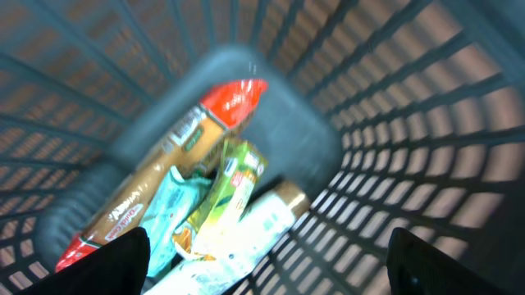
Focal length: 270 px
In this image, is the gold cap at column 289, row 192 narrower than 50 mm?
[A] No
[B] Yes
B
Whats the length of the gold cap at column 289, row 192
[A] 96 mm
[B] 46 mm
B
